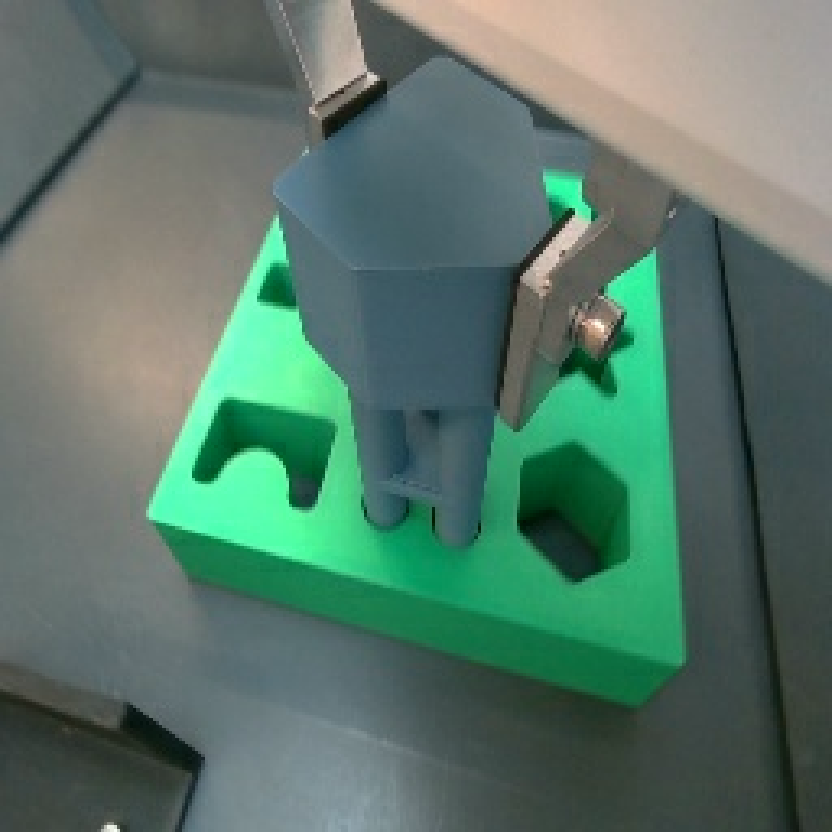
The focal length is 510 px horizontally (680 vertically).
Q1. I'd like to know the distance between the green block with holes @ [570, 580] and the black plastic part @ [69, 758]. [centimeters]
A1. around 24.1 centimeters

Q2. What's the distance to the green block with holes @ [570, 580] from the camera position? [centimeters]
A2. around 25.6 centimeters

